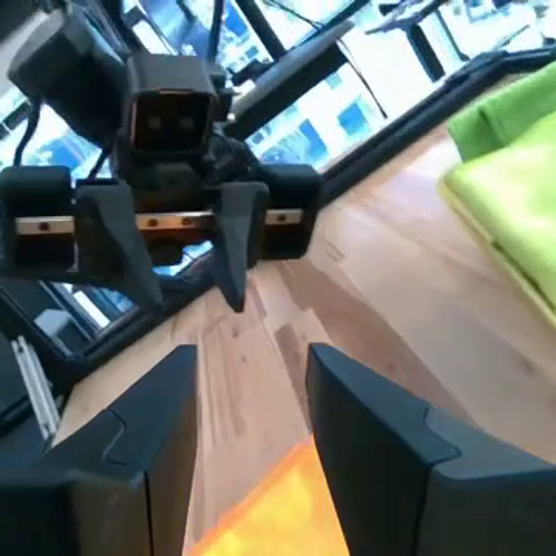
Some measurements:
what sideways move puts the gripper in line with the orange cloth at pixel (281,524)?
[A] 1.1 inches to the right
[B] 1.1 inches to the left
Answer:
A
On the wrist camera, does the arm need to shift up or down to be pointed dead at the orange cloth?
[A] down
[B] up
Answer:
A
